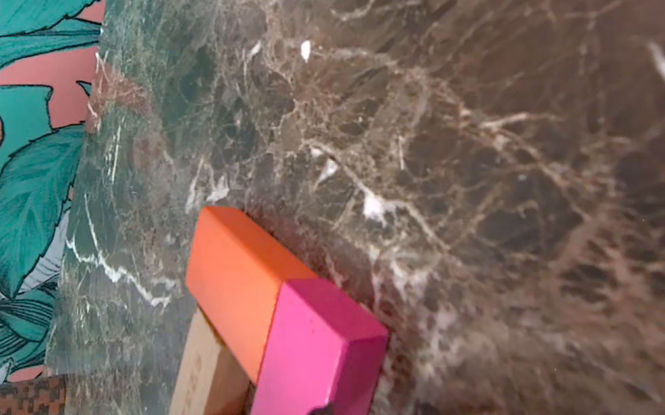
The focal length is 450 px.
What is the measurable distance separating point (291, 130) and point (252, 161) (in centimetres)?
2.7

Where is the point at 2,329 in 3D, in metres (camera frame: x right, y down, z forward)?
(-0.329, 0.111, 0.495)

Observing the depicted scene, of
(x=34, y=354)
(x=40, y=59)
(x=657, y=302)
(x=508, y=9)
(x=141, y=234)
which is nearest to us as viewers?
(x=657, y=302)

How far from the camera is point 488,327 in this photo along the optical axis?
0.09 metres

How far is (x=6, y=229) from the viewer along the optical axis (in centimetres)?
47.1

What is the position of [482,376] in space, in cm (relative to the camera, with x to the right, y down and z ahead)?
(3.0, 3.1, 9.0)

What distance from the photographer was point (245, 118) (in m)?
0.18

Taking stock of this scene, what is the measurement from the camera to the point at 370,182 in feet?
0.39

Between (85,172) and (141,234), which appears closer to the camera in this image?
(141,234)

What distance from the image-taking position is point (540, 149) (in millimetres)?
83

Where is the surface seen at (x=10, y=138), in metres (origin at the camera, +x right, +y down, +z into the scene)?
(-0.302, -0.063, 0.451)

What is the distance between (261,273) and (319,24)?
0.246 ft

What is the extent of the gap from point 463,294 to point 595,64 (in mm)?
49

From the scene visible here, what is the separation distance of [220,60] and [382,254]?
13.0 cm

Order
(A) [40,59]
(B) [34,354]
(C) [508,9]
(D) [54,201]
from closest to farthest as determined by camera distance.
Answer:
(C) [508,9] → (A) [40,59] → (D) [54,201] → (B) [34,354]

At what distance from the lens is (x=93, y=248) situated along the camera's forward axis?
1.183 ft

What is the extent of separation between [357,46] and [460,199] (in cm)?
5.6

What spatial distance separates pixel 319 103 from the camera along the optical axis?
5.53 inches

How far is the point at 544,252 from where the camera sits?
0.267 ft

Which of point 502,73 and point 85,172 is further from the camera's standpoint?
point 85,172

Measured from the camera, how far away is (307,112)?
0.15 m

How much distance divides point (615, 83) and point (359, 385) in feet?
0.26

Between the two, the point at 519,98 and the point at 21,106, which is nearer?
the point at 519,98
